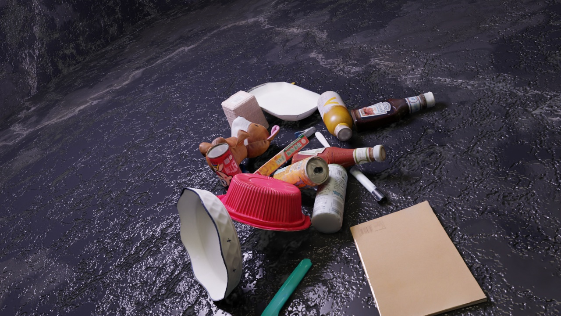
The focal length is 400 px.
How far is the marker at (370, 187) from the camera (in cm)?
82.5
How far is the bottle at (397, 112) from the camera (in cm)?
98.1
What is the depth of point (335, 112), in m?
0.99
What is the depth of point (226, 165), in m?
0.90
